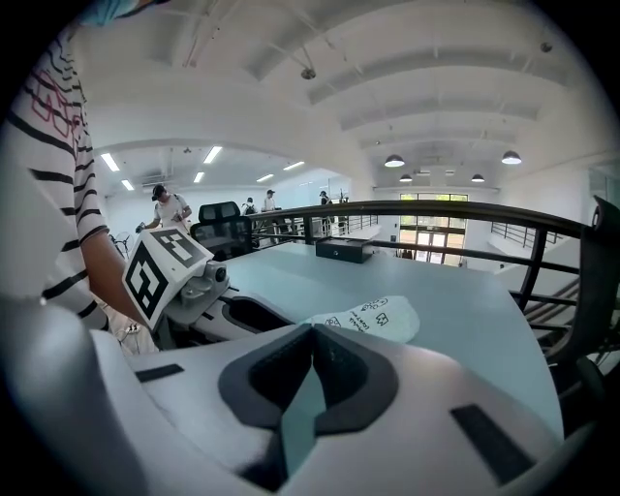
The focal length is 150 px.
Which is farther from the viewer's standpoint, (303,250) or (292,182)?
(292,182)

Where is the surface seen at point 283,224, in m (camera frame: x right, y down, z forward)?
(-0.615, -0.574, 3.084)

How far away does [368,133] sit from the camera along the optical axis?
355.9cm

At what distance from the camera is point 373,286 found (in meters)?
0.42

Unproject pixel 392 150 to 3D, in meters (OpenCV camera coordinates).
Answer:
(2.763, -3.435, 4.058)

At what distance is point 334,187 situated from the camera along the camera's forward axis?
514.0cm

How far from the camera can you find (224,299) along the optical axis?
0.492ft

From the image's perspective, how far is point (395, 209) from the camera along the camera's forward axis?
650 mm

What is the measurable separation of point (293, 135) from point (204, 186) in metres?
3.49

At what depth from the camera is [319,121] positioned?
3.19 metres

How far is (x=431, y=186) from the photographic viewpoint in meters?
4.40

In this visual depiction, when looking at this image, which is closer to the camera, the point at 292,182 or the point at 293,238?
the point at 293,238

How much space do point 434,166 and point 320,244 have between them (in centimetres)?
624.3

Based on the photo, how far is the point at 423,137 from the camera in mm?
3045

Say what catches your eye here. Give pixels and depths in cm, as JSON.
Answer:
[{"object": "pouch", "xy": [379, 315], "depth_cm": 21.6}]

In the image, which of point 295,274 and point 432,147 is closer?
point 295,274

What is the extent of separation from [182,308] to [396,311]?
28.2 centimetres

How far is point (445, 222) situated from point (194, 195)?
30.424 feet
